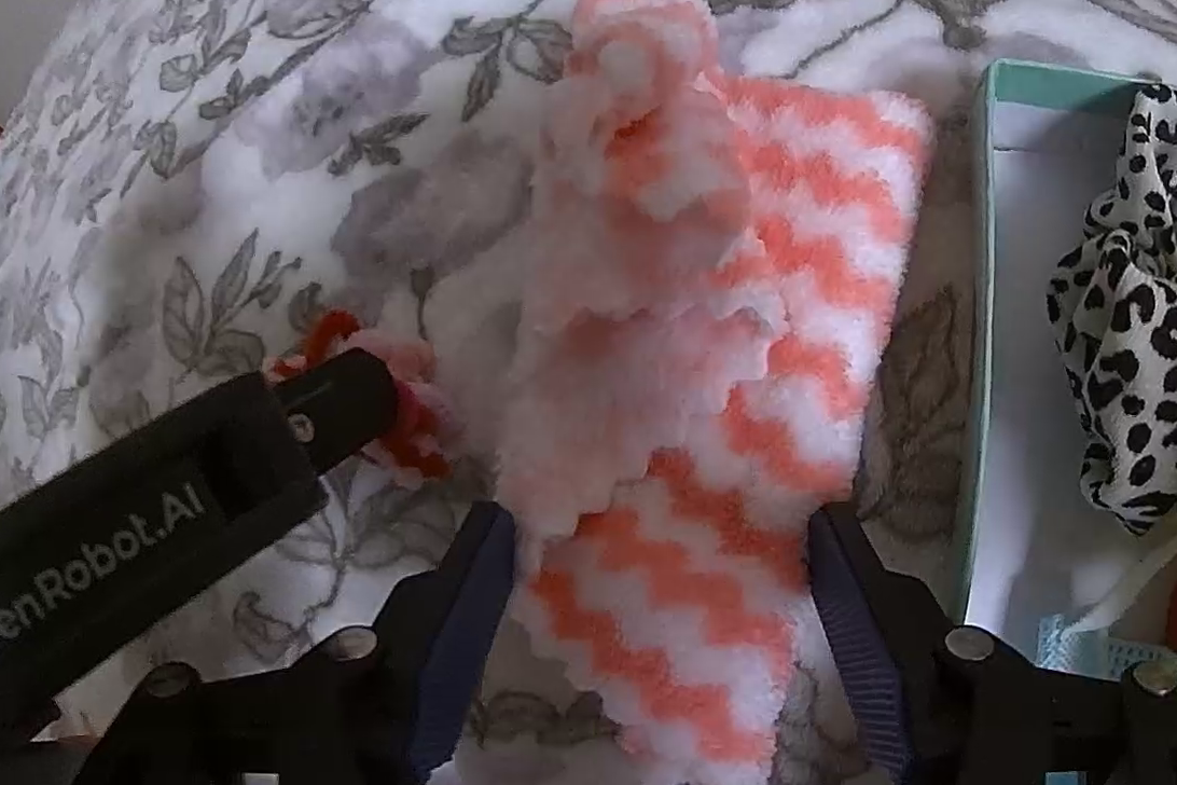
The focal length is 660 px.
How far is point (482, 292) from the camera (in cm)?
16.5
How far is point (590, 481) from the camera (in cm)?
12.4
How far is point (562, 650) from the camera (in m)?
0.12
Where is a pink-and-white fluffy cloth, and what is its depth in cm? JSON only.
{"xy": [719, 226], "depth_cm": 10.6}
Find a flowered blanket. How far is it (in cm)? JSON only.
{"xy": [281, 114], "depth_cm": 20.3}
